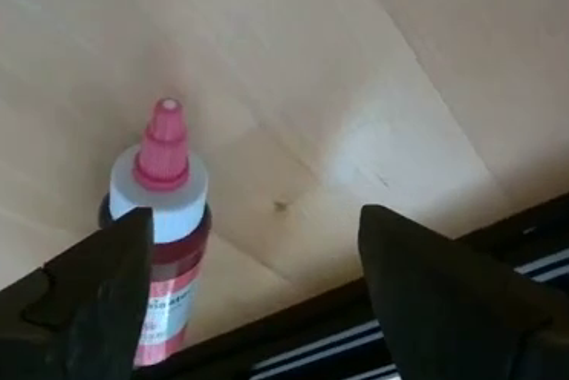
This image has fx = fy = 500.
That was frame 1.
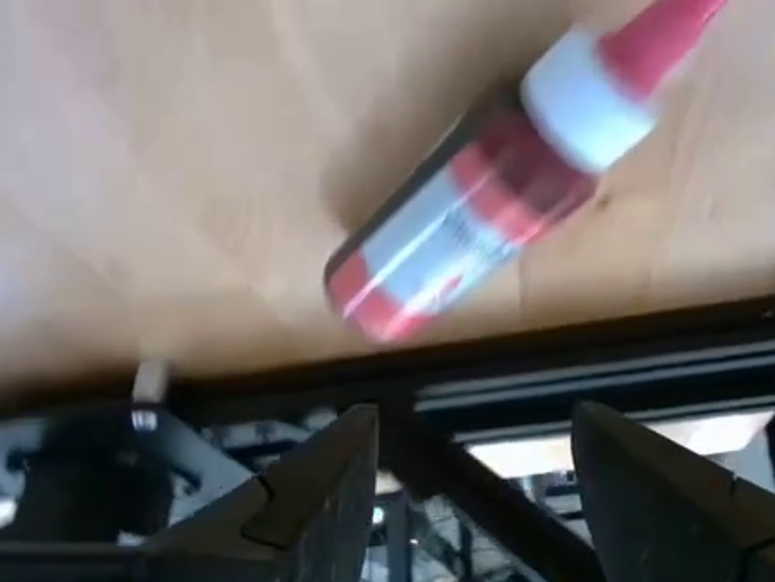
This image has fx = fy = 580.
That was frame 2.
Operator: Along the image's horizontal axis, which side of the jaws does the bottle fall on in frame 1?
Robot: Left.
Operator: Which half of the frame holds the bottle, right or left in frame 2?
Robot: Right.
